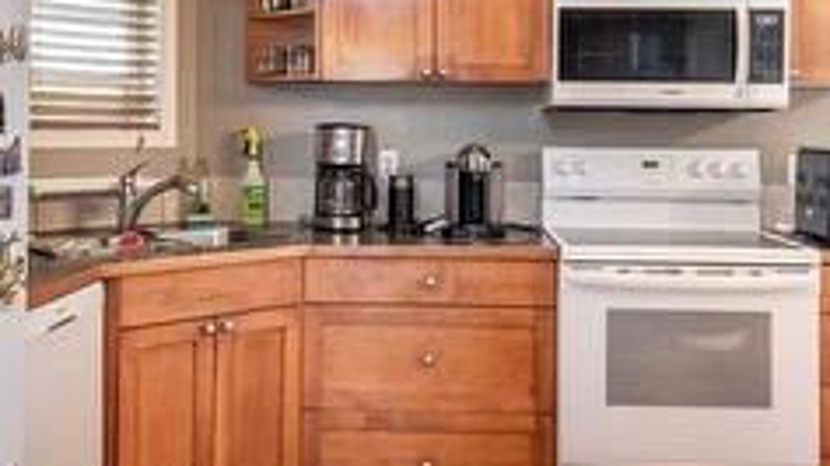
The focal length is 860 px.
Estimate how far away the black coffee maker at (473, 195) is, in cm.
293.9
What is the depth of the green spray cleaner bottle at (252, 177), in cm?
310.5
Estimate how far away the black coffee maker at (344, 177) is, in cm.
298.0
